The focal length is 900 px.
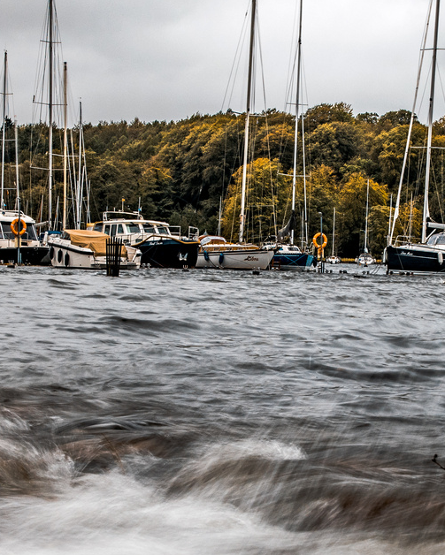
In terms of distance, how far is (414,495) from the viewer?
18.7 feet

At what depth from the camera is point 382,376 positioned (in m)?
11.3

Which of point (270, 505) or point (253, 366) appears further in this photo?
point (253, 366)

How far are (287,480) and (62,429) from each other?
88.1 inches

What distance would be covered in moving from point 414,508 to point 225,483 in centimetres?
126

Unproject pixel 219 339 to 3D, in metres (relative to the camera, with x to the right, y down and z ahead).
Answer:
(-0.04, 1.07, 15.37)

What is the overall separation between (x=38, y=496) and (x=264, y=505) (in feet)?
4.47

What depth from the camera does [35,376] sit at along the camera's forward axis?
402 inches

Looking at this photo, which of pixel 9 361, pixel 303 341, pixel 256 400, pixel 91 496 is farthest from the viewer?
pixel 303 341

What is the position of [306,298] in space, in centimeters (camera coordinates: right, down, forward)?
(277, 69, 2982)

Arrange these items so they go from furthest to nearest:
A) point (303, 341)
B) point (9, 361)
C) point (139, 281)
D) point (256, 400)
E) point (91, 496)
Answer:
point (139, 281) > point (303, 341) > point (9, 361) > point (256, 400) > point (91, 496)

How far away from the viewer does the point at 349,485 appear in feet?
19.3

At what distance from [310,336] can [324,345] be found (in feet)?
5.65

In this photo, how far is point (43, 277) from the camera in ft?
125

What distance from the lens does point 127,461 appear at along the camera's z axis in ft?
21.0

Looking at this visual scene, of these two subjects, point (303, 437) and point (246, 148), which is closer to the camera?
point (303, 437)

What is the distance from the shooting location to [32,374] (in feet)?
34.0

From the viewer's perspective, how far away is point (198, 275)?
4526 centimetres

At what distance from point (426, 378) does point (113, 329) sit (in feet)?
23.1

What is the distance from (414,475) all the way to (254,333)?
34.5 ft

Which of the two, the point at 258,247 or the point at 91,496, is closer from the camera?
the point at 91,496

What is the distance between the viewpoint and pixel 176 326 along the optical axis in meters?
17.7

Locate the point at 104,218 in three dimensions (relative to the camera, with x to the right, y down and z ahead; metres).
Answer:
(-7.69, -3.81, 59.75)
